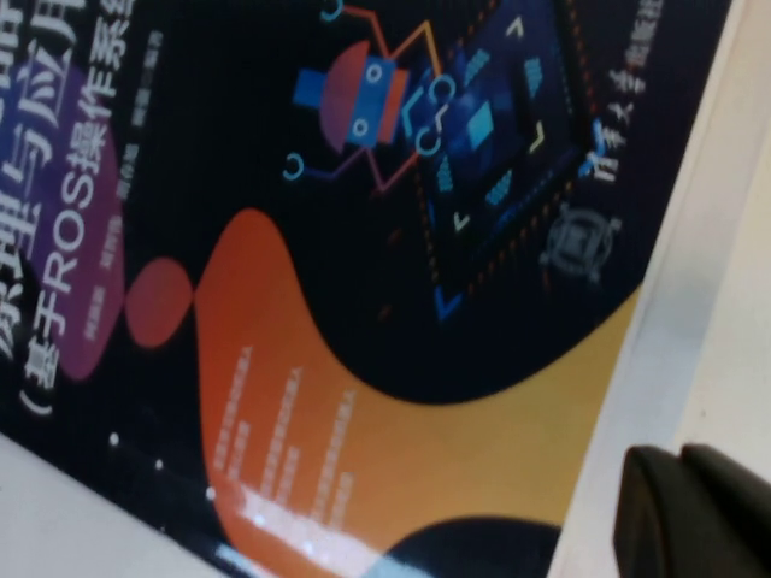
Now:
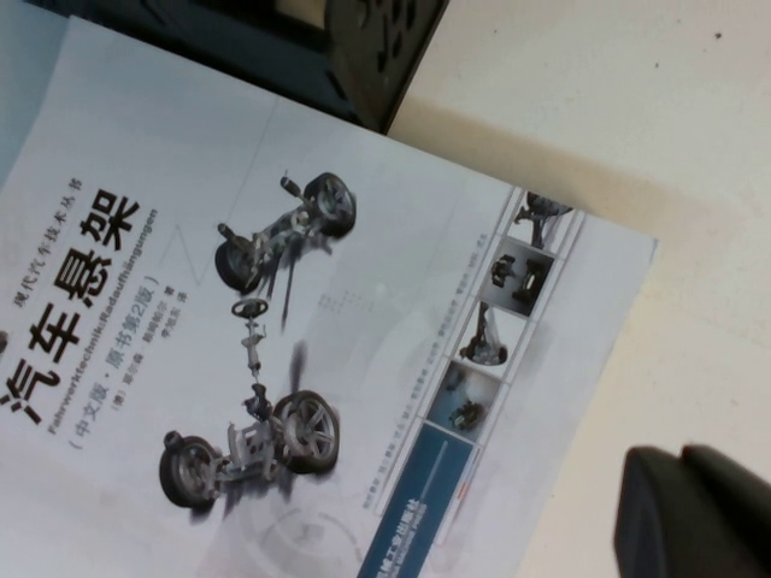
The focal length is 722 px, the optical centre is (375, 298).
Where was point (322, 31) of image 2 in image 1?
out of view
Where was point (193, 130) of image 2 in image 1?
out of view
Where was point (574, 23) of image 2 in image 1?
out of view
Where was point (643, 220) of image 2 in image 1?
out of view
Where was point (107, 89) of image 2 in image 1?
out of view
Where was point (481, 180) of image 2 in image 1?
out of view
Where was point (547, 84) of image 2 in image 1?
out of view
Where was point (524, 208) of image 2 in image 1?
out of view
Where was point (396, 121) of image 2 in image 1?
out of view
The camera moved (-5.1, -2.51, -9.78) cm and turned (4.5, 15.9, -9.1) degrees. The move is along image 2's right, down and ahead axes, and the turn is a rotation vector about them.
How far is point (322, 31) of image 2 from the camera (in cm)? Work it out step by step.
In image 1: out of view, so can't triangulate
Estimated depth ≈ 23.5 cm
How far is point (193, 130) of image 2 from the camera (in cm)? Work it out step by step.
In image 1: out of view, so can't triangulate
Estimated depth ≈ 31.0 cm
